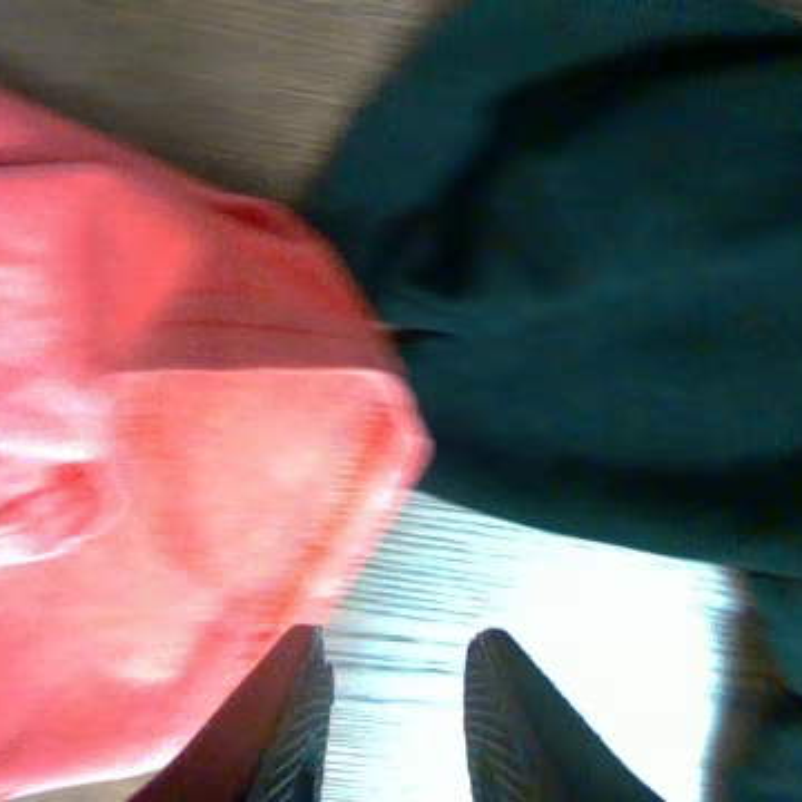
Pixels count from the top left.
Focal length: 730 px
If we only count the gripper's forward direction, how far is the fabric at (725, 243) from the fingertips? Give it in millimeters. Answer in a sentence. The remaining forward travel before the fingers are even with the fabric at (725, 243) is 78 millimeters.
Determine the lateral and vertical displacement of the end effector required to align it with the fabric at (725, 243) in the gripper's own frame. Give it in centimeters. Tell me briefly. Move 6.8 centimeters to the right and 3.9 centimeters up.
